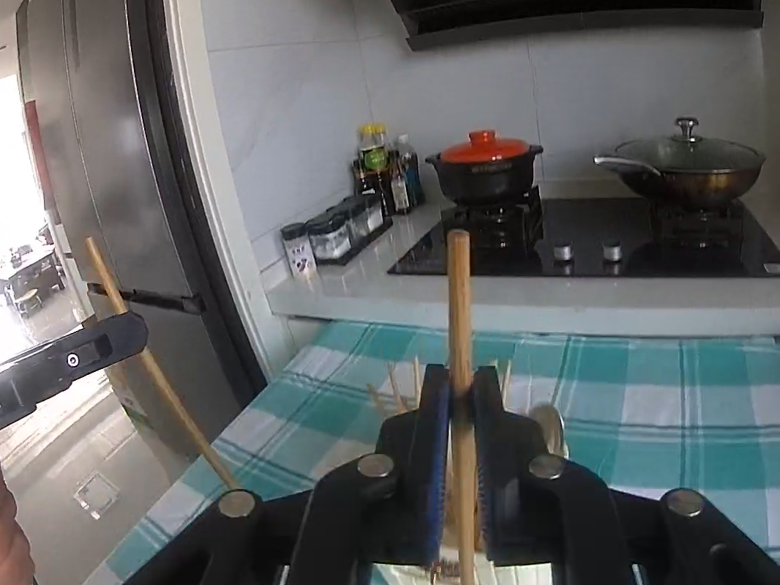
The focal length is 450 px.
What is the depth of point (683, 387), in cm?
52.4
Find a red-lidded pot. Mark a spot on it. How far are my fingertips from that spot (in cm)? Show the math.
Where the fingertips would meet: at (461, 381), depth: about 12.9 cm
Red-lidded pot: at (488, 169), depth: about 86.8 cm
Ahead = object depth - fingertip depth = 86.8 - 12.9 = 73.9 cm
Right of the fingertips: about 5.9 cm
Down from the fingertips: about -20.8 cm
Distance = sqrt(ahead^2 + right^2 + down^2) = sqrt(73.9^2 + 5.9^2 + (-20.8)^2) = 77.0 cm
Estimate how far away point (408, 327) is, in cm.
77.5
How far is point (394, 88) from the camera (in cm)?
121.4
